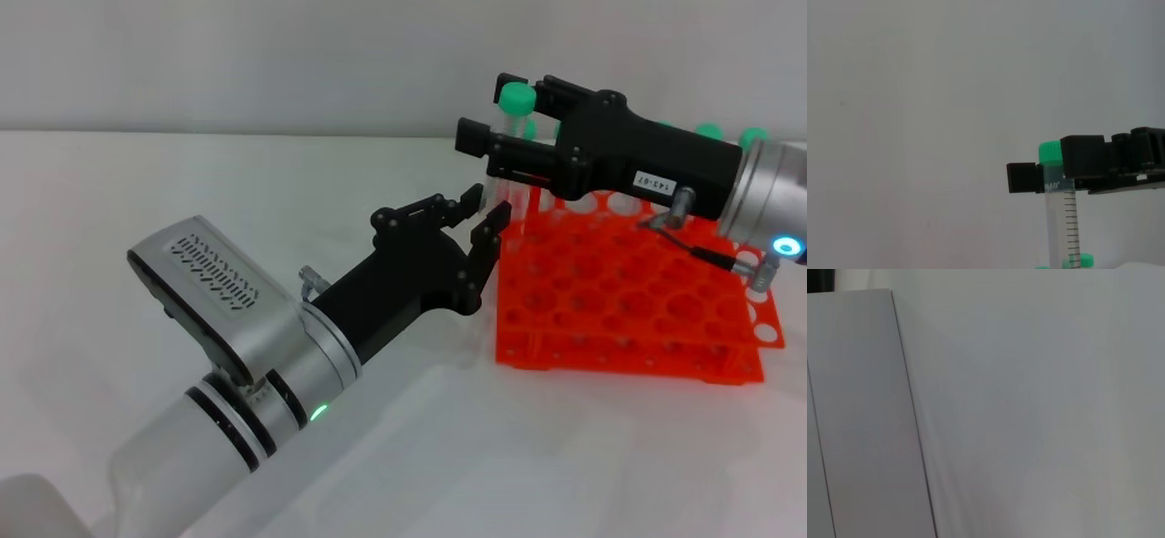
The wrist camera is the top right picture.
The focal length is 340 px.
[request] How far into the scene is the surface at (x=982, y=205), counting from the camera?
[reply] 43.0 cm
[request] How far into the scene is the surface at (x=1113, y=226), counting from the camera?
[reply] 52.4 cm
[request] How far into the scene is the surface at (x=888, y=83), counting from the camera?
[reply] 39.9 cm
